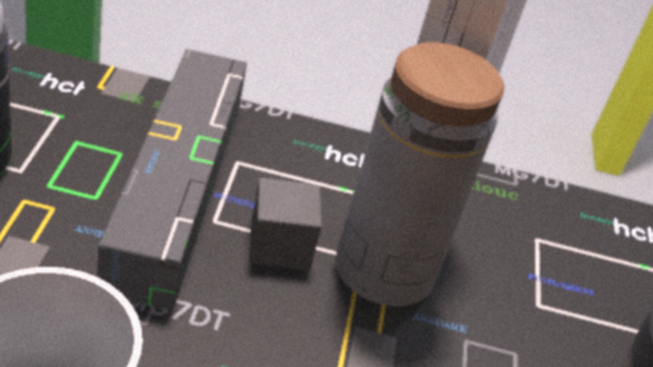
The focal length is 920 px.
From the lens, the jar seen at (417,172) is about 48.2 centimeters away.
From the lens, the box seen at (172,181) is about 54.1 centimeters away.
From the lens, the point at (381,263) is about 52.7 centimeters away.
From the lens, the point at (158,69) is about 225.8 centimeters away.
From the lens, the point at (578,132) is about 240.6 centimeters away.
From the lens, the point at (143,112) is about 64.9 centimeters away.
The point at (188,106) lies at roughly 59.9 centimeters from the camera.
The jar seen at (417,172) lies at a distance from the box seen at (172,181) of about 15.1 centimeters.
